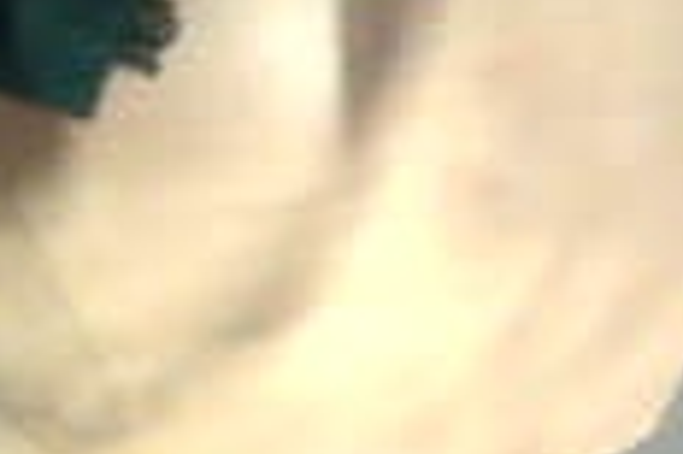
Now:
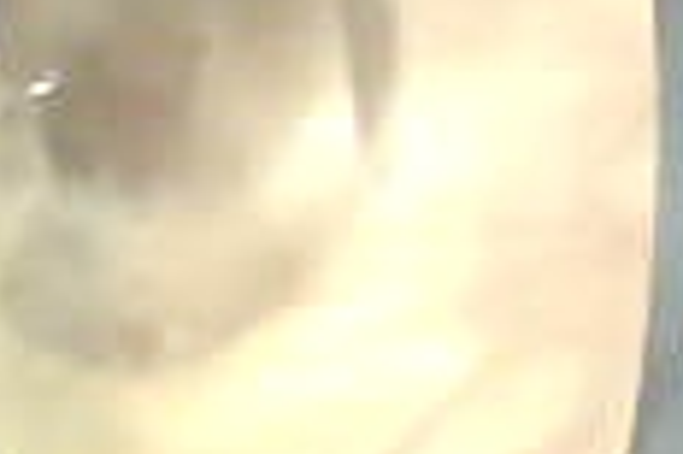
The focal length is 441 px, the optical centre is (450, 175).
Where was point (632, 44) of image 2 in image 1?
out of view
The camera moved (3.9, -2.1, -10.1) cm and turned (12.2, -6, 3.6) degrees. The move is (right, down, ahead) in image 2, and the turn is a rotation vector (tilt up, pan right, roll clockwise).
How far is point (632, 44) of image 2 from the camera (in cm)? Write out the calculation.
Match in image 1: out of view, so can't triangulate
Depth ~ 22.2 cm
